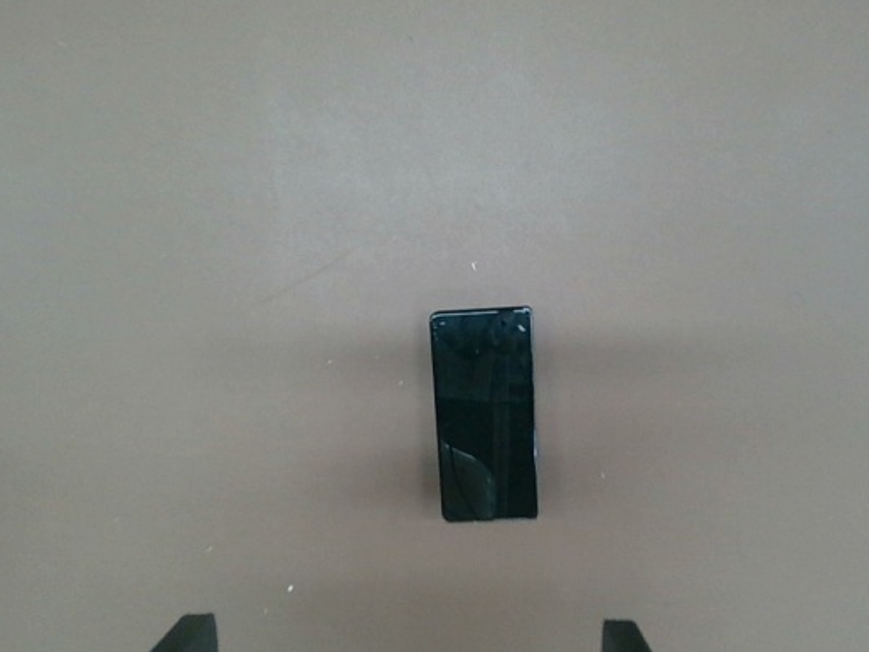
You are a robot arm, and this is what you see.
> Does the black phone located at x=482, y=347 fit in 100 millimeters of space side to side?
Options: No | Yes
Yes
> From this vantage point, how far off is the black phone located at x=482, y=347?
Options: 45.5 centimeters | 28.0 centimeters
45.5 centimeters
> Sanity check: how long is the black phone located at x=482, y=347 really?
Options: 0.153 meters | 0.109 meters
0.153 meters
